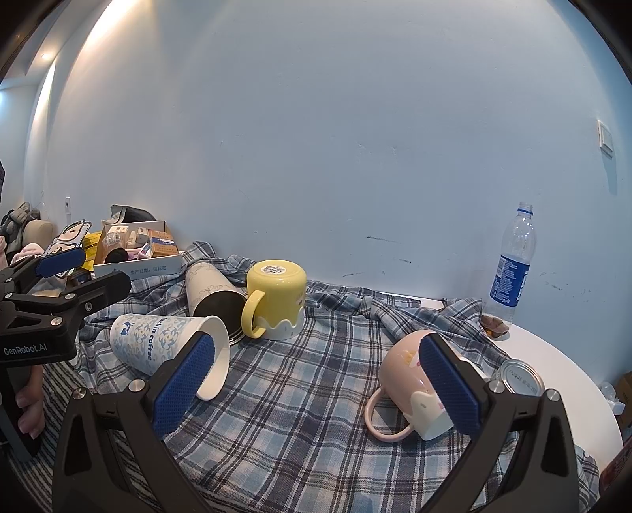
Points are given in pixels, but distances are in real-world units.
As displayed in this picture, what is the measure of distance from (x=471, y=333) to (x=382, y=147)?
36.4cm

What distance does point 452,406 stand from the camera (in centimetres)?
6.8

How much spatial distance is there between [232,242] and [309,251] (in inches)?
7.21

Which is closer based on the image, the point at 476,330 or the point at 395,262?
the point at 476,330

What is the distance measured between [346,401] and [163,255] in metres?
0.39

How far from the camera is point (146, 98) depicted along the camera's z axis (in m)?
0.47

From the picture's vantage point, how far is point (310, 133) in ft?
1.42

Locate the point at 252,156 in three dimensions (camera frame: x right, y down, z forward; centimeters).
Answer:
(-13.2, -23.0, 47.0)

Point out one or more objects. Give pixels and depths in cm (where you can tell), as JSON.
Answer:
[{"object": "plaid cloth", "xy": [300, 394], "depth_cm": 23.1}, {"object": "tin can", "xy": [521, 377]}, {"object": "plastic water bottle", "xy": [511, 261]}, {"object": "pink mug", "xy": [414, 390], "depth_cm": 17.4}]

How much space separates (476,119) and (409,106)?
14.8 cm

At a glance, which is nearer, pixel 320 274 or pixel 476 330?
pixel 476 330

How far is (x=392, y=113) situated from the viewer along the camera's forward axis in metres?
0.39

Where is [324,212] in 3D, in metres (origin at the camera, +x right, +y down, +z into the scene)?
(0.019, -0.103, 0.476)

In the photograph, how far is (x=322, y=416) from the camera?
204mm

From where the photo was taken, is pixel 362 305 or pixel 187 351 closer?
pixel 187 351

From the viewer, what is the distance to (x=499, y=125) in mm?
330

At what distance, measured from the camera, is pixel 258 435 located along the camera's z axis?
0.578ft

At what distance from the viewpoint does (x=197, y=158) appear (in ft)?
1.63
